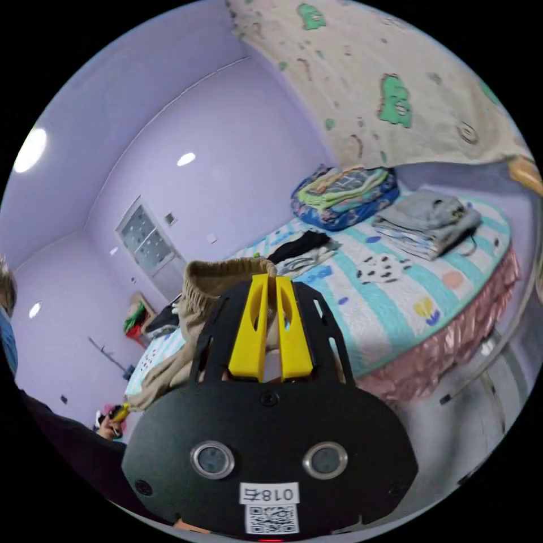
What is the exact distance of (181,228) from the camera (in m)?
1.772

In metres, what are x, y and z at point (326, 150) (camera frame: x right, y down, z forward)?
(0.567, -1.342, 1.329)

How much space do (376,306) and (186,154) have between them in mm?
2205

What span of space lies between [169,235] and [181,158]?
38.66 inches

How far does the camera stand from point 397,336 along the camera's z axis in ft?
0.934

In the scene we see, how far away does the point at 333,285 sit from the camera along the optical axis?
55.1cm

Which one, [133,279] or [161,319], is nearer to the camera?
[161,319]

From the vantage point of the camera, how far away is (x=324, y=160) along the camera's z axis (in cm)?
141.8

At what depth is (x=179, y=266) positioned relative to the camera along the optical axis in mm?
2030

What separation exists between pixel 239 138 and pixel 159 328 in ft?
6.494

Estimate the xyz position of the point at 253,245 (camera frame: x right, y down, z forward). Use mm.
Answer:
(-217, -340, 1708)

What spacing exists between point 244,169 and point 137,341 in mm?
3119

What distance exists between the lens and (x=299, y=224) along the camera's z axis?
4.738ft

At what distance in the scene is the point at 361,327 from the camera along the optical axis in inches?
13.72

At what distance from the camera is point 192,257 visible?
1.960 metres

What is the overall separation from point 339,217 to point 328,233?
129 mm

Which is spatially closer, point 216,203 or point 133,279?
point 216,203

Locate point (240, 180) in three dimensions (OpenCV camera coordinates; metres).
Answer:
(-0.360, -1.059, 1.541)

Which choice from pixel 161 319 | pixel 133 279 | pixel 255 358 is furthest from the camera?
pixel 133 279

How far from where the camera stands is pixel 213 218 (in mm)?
1724

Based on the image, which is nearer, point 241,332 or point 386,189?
point 241,332

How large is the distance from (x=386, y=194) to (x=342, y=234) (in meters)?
0.398

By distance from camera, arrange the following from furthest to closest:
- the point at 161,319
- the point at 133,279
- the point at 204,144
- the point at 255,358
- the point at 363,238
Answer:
the point at 133,279 → the point at 204,144 → the point at 161,319 → the point at 363,238 → the point at 255,358
